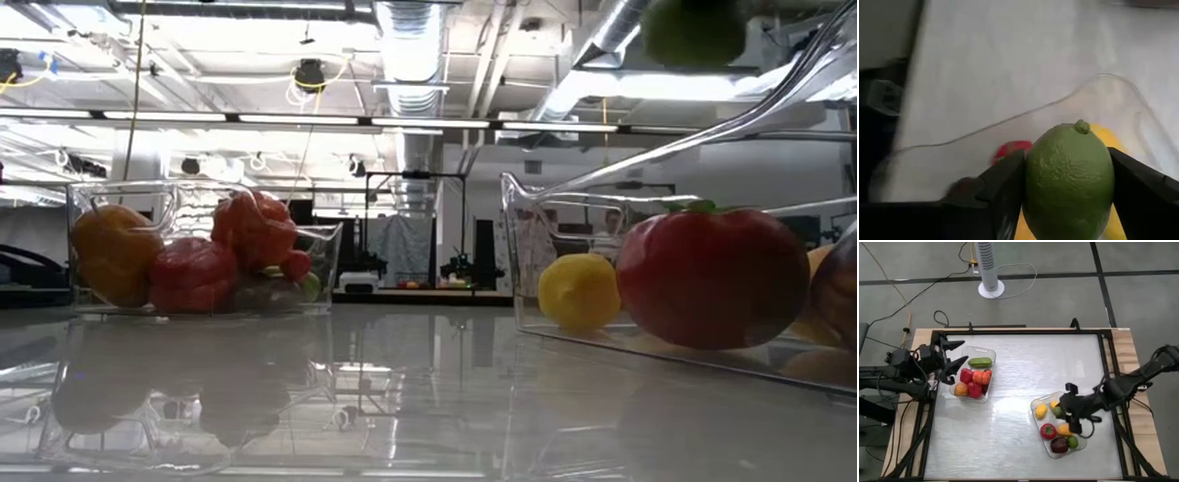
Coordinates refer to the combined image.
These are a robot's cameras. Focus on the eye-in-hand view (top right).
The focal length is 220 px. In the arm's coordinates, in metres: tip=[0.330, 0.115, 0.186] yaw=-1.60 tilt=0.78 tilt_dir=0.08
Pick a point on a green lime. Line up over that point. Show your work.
Green lime: at (1070, 177)
Spot straight below the gripper: (1063, 157)
Error right in the picture ≈ 0.002 m
Error up in the picture ≈ -0.013 m
Picture right, in the arm's axes = (cos(yaw), sin(yaw)) = (cos(-1.60), sin(-1.60)) = (-0.029, -1.000)
Picture up, in the arm's axes = (-sin(yaw), cos(yaw)) = (1.000, -0.029)
Move = error right · picture right + error up · picture up = 0.002 · (-0.029, -1.000) + (-0.013) · (1.000, -0.029) = (-0.013, -0.002) m
Target = tip + move = (0.330, 0.115) + (-0.013, -0.002) = (0.317, 0.113) m
Length of the move = √((-0.013)² + (-0.002)²) = 0.013 m
Lined up already (within 0.02 m)? 0.013 < 0.02, so yes
